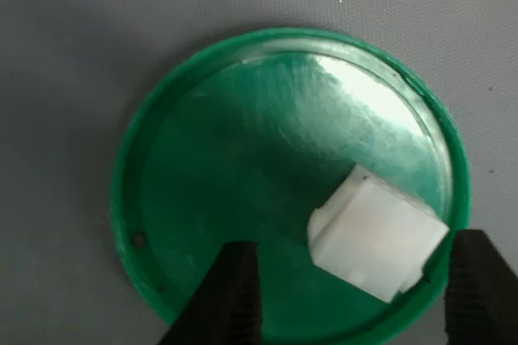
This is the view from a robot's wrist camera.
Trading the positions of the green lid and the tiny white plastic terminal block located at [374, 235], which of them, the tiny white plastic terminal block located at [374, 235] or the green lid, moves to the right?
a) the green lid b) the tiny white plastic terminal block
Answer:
a
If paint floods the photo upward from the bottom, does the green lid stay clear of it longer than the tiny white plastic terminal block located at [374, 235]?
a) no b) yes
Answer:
b
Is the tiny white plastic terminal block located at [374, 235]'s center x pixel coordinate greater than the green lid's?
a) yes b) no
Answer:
a
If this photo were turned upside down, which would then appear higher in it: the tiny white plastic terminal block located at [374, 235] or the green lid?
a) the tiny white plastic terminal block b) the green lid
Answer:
a
